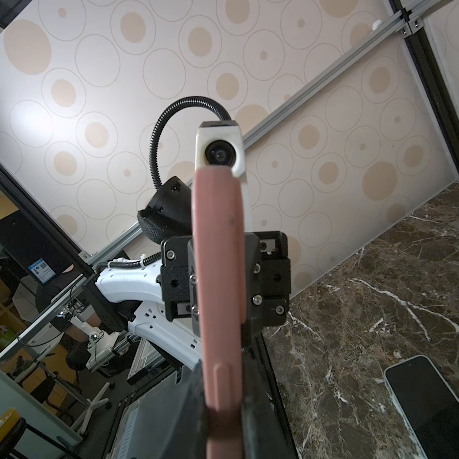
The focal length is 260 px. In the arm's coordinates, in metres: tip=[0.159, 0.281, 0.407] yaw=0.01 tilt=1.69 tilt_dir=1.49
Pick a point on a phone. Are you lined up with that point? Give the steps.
Phone: pixel (449, 435)
Where the gripper would land if lowered vertically: below the picture
Offset right in the picture ≈ 0.089 m
Offset up in the picture ≈ 0.163 m
Picture right, in the arm's axes = (cos(yaw), sin(yaw)) = (cos(0.01), sin(0.01)) = (1.000, 0.010)
Picture up, in the arm's axes = (-sin(yaw), cos(yaw)) = (-0.010, 1.000)
Move = offset right · picture right + offset up · picture up = 0.089 · (1.000, 0.010) + 0.163 · (-0.010, 1.000) = (0.087, 0.164) m
Target = tip + move = (0.159, 0.281) + (0.087, 0.164) = (0.246, 0.445) m
Length of the move = √(0.087² + 0.164²) = 0.186 m
Lined up (within 0.02 m)? 0.186 ≥ 0.02, so no
